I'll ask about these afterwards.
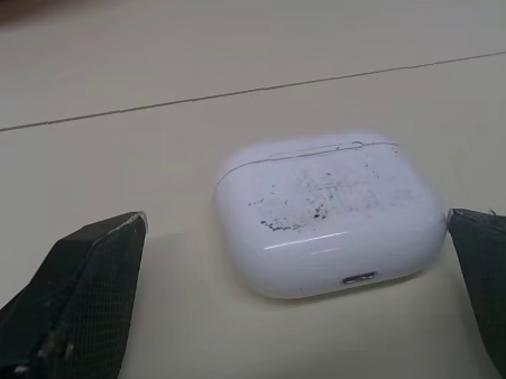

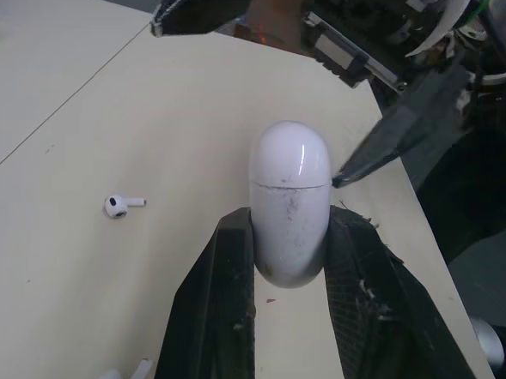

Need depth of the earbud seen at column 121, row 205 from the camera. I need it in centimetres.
24.9 cm.
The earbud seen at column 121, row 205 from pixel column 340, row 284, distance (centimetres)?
21.1 cm.
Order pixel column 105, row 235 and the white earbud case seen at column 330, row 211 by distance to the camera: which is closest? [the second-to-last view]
Pixel column 105, row 235.
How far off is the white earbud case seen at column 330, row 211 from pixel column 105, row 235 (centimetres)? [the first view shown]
4.9 cm.
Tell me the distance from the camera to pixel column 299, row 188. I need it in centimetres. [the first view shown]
10.5 cm.
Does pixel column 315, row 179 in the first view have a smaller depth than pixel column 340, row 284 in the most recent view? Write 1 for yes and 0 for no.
0
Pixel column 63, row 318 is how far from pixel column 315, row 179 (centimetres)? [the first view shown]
6.4 cm.
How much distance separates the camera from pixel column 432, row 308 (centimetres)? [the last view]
6.1 cm.
